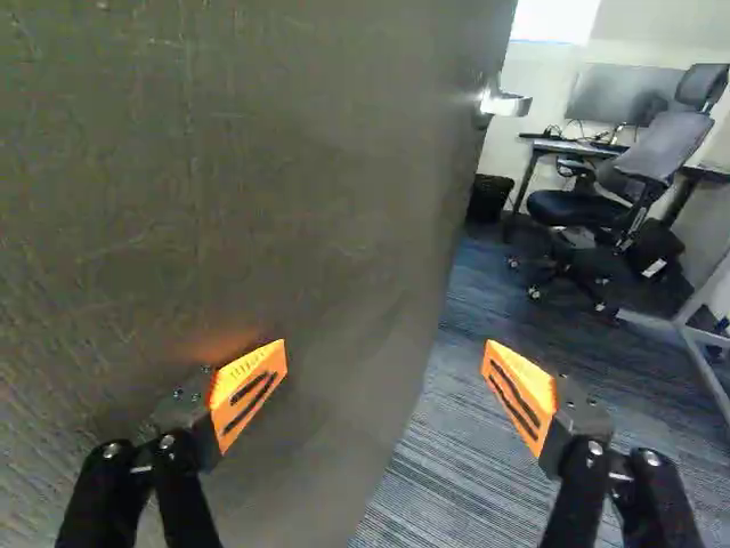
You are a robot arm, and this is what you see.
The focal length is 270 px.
Question: Compute the depth of the bin seen at <491, 196> in camera coordinates. In feet, please.
Answer: The distance from the camera to the bin seen at <491, 196> is 8.3 feet.

Question: Who's closer to the camera, the spot at <483, 247> or the spot at <671, 156>?
Answer: When the spot at <483, 247> and the spot at <671, 156> are compared by distance to the camera, the closer is the spot at <671, 156>.

Question: is the spot at <640, 388> nearer to camera compared to the spot at <489, 162>
Answer: Yep.

